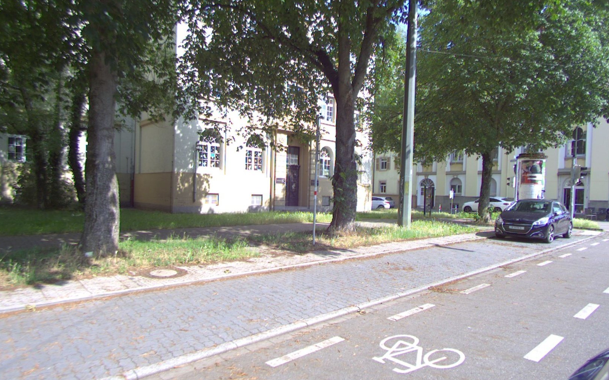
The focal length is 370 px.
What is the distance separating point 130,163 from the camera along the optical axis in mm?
24431

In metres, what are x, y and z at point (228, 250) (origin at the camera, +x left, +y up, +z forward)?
(1.73, -1.32, 8.30)

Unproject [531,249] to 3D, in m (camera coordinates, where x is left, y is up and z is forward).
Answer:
(-6.48, -1.67, 11.07)

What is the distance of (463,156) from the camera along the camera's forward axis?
42.6 m

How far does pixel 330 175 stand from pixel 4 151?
19.6 m

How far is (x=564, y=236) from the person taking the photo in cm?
1494

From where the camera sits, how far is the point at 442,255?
30.7ft

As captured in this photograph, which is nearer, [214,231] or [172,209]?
[214,231]

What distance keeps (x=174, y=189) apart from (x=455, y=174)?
108 feet

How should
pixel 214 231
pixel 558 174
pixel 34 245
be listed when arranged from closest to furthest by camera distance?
pixel 34 245 → pixel 214 231 → pixel 558 174

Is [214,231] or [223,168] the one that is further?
[223,168]

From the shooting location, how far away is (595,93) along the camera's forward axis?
15.8 m

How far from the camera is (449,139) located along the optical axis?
66.3 feet

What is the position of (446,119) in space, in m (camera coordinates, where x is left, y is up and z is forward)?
(-6.92, 3.31, 18.76)

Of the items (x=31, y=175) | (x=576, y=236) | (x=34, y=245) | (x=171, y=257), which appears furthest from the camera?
(x=31, y=175)

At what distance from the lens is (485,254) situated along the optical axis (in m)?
10.0

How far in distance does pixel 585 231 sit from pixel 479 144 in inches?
238

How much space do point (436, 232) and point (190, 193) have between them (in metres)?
13.2

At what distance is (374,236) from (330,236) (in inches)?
53.9

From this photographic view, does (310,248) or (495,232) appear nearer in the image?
(310,248)

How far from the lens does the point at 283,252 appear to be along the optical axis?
8.38 m

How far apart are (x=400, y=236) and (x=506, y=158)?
105 feet

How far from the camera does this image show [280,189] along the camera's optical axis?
2473 centimetres
